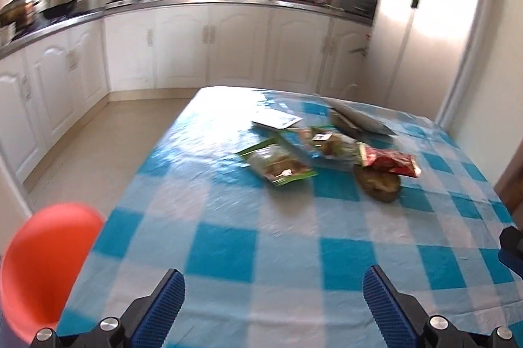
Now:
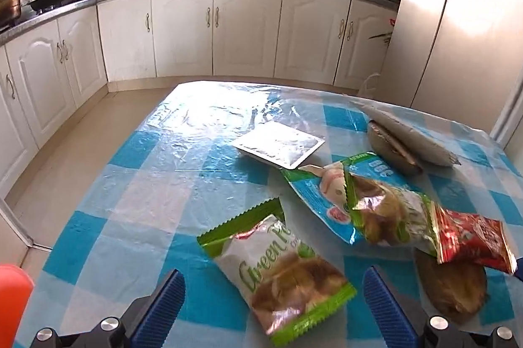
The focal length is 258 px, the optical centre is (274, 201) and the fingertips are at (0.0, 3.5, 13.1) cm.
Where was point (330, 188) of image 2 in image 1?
[303, 136]
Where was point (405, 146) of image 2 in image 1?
[351, 121]
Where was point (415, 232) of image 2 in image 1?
[347, 151]
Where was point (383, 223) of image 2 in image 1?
[328, 144]
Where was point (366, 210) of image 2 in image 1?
[318, 139]
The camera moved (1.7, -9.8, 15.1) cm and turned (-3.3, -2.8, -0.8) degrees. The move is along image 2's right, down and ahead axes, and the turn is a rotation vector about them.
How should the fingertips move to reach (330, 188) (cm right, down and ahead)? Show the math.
Match in image 1: (303, 136)
Lens distortion: small
With the camera's turn undone = (303, 136) rotated by (3.3, 2.8, 0.8) degrees = (317, 120)
Shift in y = 120 - 188 = -68 px
Pixels from centre = 120 - 201 = -81 px
Depth = (focal length * move down - pixels from centre * move ahead) / shift = (258 * (-9.8) - (-81) * 15.1) / (-68) = (-2528.4 - (-1223.1)) / (-68) = -1305.3 / (-68) = 19.2 cm
Right of the camera = (x - centre x) * depth / focal length = (330 - 274) * 19.2 / 258 = 4.2 cm
Down from the camera = (y - centre y) * depth / focal length = (188 - 201) * 19.2 / 258 = -1.0 cm
Offset = (right, down, depth) - fingertips = (4.2, -1.0, 19.2) - (0.0, 3.5, 13.1) = (4.2, -4.5, 6.1) cm
Between the fingers? no
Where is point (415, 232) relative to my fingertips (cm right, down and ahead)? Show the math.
Match in image 1: (347, 151)
Lens distortion: too large to triangulate
Depth by eye ~ 14.6 cm
Right of the camera ~ 9.0 cm
Down from the camera ~ 1.9 cm
Offset = (right, down, depth) - fingertips = (9.0, 1.9, 14.6) - (0.0, 3.5, 13.1) = (9.0, -1.6, 1.5) cm
Between the fingers? no
